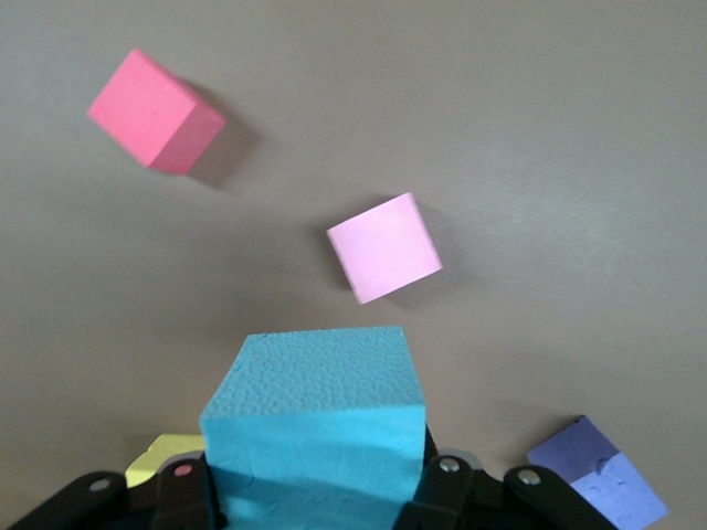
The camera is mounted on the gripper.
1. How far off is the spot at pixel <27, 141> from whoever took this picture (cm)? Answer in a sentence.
The depth of the spot at pixel <27, 141> is 37.4 cm.
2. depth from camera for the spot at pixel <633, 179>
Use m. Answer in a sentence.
From the viewpoint of this photo, the spot at pixel <633, 179> is 0.342 m away.
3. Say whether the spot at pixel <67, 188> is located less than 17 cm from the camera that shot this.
no
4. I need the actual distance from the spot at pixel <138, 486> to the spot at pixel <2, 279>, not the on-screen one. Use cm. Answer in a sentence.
The estimated distance from the spot at pixel <2, 279> to the spot at pixel <138, 486> is 38.9 cm.
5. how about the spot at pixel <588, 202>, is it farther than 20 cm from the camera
yes
